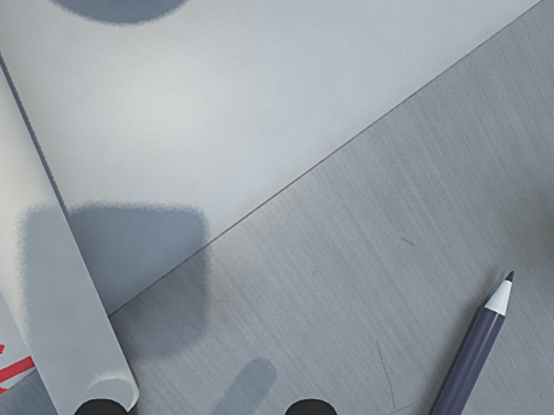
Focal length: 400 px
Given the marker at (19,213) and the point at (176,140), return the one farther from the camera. the point at (176,140)
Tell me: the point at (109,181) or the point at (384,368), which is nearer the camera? the point at (109,181)
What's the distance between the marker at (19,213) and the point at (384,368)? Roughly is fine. about 107 millimetres
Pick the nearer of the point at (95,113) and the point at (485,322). the point at (95,113)
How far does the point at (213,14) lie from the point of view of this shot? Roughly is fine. about 105 millimetres
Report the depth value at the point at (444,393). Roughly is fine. about 128 millimetres
